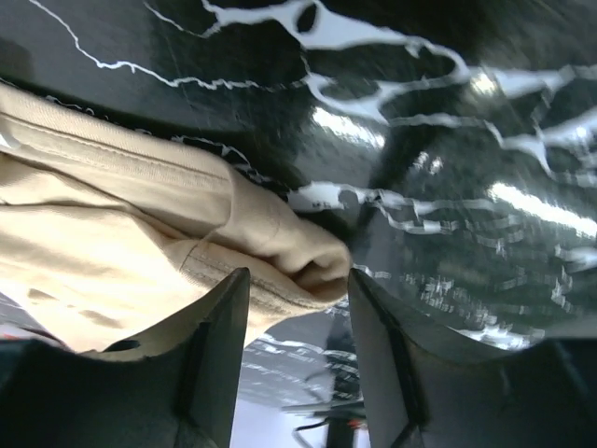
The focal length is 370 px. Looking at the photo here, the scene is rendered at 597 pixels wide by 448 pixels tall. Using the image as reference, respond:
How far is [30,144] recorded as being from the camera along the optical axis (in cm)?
12.6

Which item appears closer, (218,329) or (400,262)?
(218,329)

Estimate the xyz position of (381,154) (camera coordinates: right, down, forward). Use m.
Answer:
(0.023, -0.021, 0.107)

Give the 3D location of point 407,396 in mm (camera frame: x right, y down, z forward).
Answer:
(20, 32, 69)

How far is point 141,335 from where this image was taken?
0.08m

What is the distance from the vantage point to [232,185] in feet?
0.40

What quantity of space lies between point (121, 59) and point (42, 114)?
40 mm

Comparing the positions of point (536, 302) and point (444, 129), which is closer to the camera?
point (444, 129)

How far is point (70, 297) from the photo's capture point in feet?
0.89

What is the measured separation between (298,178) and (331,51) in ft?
0.16

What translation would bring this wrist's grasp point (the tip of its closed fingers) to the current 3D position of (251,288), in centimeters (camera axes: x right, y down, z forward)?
(-2.0, 0.6, 0.6)

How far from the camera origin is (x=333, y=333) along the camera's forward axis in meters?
0.27

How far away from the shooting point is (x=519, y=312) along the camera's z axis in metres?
0.18

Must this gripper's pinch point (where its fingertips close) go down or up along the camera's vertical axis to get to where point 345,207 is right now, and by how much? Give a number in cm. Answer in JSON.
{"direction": "up", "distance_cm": 2.7}

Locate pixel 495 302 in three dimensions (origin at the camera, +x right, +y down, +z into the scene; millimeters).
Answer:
(93, 36, 174)

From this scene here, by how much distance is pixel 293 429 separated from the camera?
995 mm

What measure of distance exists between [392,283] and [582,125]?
108mm

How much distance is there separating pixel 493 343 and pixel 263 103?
206 millimetres

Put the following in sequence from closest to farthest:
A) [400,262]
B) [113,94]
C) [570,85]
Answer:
[570,85]
[113,94]
[400,262]

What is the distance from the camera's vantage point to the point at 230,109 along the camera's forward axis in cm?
10.4

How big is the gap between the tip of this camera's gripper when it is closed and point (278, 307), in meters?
0.03

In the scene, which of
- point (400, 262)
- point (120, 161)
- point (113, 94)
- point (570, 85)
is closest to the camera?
point (570, 85)

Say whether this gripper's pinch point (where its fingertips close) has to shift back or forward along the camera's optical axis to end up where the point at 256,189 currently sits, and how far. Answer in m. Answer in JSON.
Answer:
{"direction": "back", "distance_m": 0.022}

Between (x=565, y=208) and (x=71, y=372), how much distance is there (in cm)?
12.8

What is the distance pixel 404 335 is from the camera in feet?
0.27

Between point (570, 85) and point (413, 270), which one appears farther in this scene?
point (413, 270)

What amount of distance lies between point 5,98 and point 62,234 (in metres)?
0.09
